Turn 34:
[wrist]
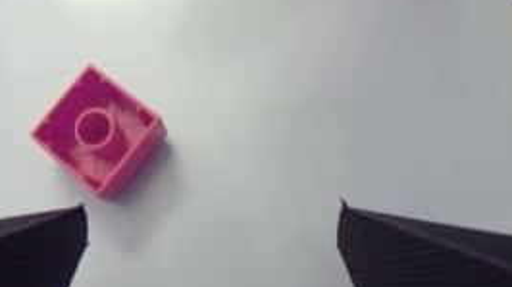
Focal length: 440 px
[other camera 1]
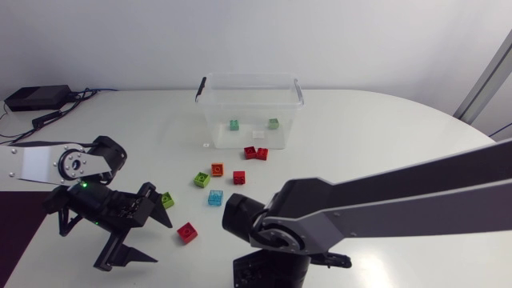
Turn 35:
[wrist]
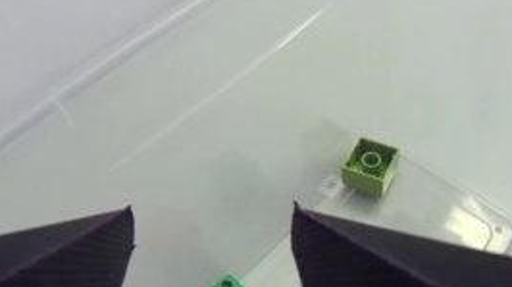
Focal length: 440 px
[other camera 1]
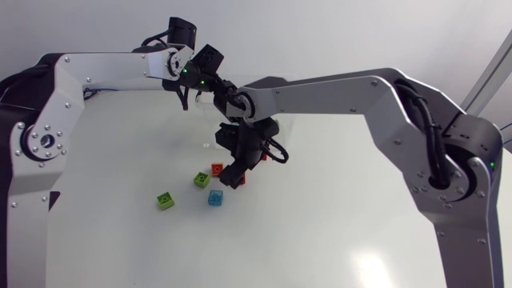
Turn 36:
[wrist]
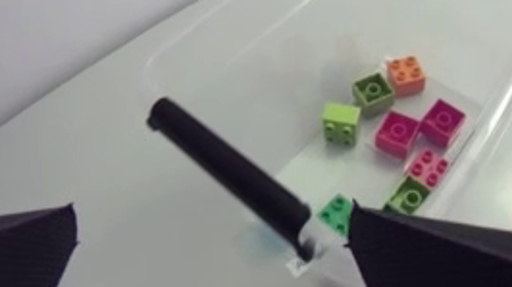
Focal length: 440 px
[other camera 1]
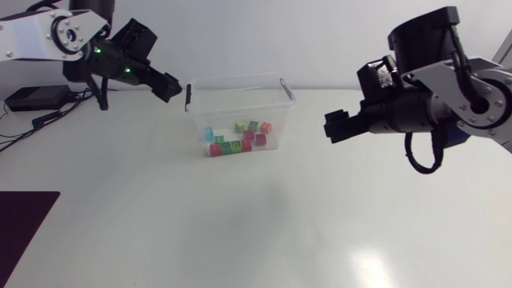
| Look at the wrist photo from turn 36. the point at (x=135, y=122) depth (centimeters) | 47.2 |
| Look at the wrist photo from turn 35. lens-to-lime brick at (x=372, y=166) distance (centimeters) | 29.2 |
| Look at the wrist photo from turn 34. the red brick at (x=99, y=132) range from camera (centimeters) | 13.8 |
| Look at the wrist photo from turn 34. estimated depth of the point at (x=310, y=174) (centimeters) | 15.5 |
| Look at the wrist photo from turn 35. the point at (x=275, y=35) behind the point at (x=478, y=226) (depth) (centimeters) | 16.2 |
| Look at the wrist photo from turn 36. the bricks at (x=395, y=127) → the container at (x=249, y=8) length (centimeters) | 17.7 |
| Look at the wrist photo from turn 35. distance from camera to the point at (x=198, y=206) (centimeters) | 31.7 |
